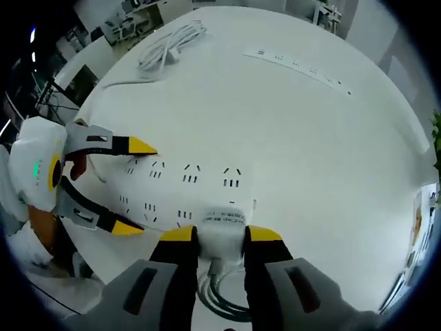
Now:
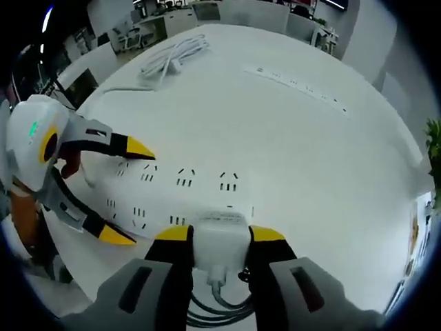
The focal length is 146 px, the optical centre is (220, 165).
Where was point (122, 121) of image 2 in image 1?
[126, 116]
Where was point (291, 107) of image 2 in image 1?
[294, 90]
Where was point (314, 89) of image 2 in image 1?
[317, 71]
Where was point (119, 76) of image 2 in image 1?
[117, 70]
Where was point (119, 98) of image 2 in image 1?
[120, 92]
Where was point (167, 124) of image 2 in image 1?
[169, 115]
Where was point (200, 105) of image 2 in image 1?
[201, 94]
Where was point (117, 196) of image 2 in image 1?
[128, 191]
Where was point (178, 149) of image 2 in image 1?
[182, 139]
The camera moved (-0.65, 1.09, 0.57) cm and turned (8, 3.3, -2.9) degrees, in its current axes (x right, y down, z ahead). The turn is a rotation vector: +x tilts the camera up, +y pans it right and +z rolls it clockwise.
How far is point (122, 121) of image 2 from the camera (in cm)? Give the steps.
In image 1: (126, 116)
Lens distortion: too large to triangulate
Depth by eye ≈ 22.3 cm
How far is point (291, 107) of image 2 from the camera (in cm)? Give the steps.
In image 1: (294, 90)
Lens distortion: too large to triangulate
Depth by eye ≈ 22.5 cm
